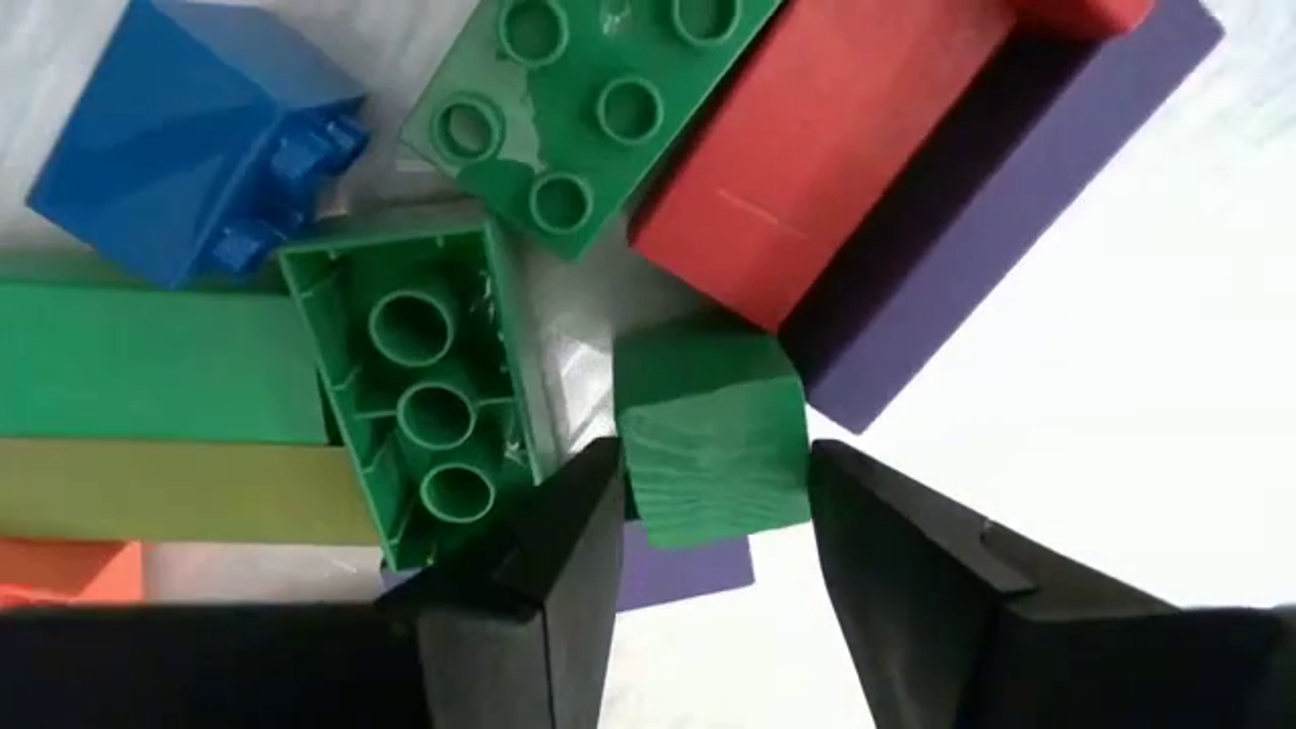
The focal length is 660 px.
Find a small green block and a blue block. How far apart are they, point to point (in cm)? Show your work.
Small green block: pixel (709, 456), depth ≈ 10.4 cm
Blue block: pixel (183, 132), depth ≈ 7.9 cm
Offset in the image plane ≈ 7.9 cm
Depth offset = 10.4 - 7.9 = 2.5 cm
Total distance = √(offset in the image plane² + depth offset²) = √(7.9² + 2.5²) = 8.3 cm
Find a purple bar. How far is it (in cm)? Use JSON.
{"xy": [1013, 205], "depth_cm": 9.7}
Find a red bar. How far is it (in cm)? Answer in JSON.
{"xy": [811, 152], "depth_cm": 9.9}
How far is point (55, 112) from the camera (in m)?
0.106
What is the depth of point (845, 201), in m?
0.103
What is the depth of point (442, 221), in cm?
9.8
